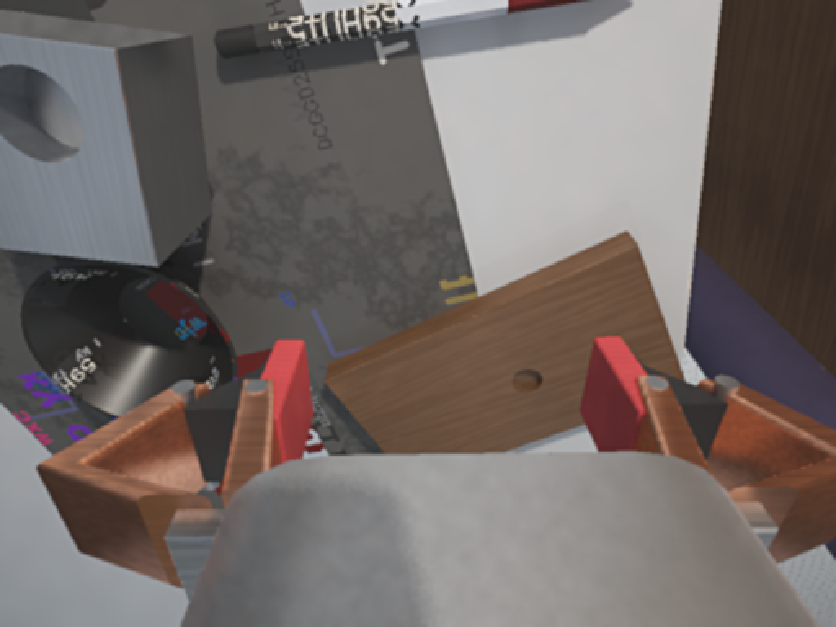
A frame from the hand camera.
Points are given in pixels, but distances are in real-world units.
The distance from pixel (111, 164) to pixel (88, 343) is 10.4 centimetres.
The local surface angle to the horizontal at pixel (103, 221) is 0°.
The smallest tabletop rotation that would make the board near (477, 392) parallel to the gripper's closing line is 29°.
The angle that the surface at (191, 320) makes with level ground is 0°.
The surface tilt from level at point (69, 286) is 54°.
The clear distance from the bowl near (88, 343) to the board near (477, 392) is 4.0 centimetres.
